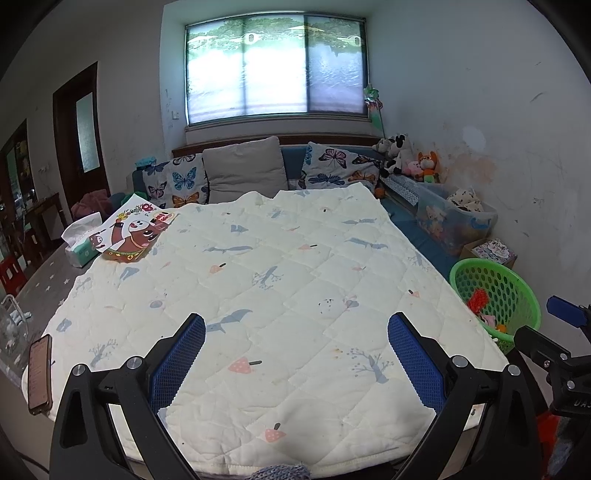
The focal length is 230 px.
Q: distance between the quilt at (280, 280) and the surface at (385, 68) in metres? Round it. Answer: about 2.34 m
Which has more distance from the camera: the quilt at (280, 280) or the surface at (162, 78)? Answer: the surface at (162, 78)
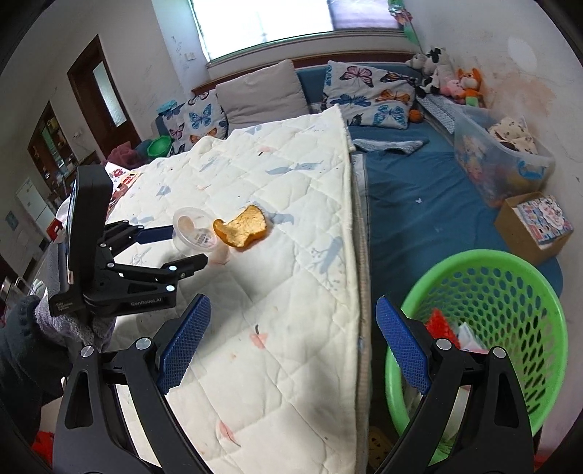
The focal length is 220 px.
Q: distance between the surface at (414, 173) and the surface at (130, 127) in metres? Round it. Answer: about 2.63 m
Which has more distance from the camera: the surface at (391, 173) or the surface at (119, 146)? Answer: the surface at (119, 146)
